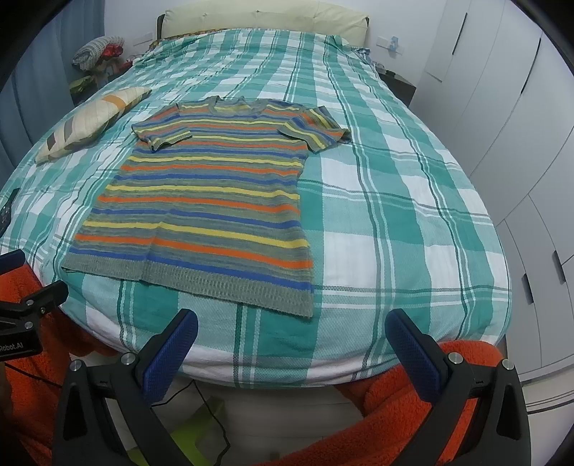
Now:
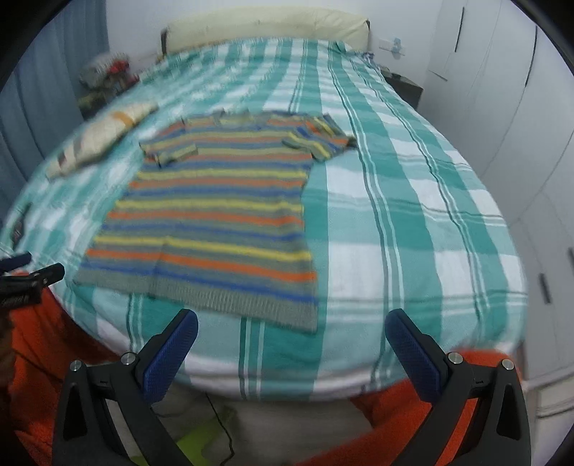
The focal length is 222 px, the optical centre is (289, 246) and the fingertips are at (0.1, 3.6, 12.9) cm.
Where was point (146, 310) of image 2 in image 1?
[138, 297]
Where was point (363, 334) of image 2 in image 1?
[357, 322]
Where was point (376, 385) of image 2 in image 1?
[367, 372]
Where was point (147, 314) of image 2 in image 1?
[139, 301]
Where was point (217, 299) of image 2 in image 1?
[213, 285]
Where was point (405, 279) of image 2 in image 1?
[397, 270]
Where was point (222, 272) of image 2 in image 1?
[218, 258]
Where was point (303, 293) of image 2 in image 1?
[300, 281]
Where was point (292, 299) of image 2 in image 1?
[288, 286]
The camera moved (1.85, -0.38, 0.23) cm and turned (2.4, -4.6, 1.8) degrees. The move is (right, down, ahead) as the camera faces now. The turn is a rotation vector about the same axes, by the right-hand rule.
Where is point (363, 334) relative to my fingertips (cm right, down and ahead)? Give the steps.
Match in image 1: (357, 322)
Lens distortion: too large to triangulate
Estimated depth ≈ 24.6 cm
Right of the camera ≈ 9.1 cm
Down from the camera ≈ 10.8 cm
From the fingertips = (right, down, depth) - fingertips = (9.1, 10.8, 24.6) - (0.1, 3.6, 12.9) = (9.0, 7.2, 11.7) cm
Between the fingers? no
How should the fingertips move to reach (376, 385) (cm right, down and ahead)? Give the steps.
Match in image 1: (367, 372)
Lens distortion: too large to triangulate
Estimated depth ≈ 25.6 cm
Right of the camera ≈ 12.5 cm
Down from the camera ≈ 20.1 cm
From the fingertips = (right, down, depth) - fingertips = (12.5, 20.1, 25.6) - (0.1, 3.6, 12.9) = (12.4, 16.5, 12.7) cm
Between the fingers? no
